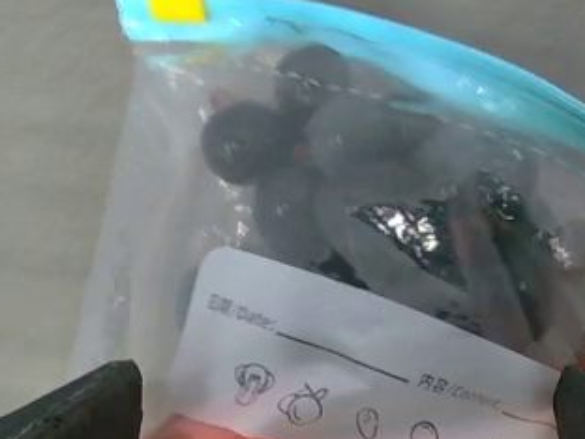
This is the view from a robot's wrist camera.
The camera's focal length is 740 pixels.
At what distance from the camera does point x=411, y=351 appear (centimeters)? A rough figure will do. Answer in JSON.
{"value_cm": 13}
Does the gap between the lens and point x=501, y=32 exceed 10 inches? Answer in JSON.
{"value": false}
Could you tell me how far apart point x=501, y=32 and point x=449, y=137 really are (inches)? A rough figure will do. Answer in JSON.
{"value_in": 2}
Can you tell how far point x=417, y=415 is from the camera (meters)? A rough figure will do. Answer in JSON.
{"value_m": 0.13}
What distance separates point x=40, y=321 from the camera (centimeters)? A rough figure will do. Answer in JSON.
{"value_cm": 22}
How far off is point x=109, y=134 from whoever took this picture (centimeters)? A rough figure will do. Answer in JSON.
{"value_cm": 22}
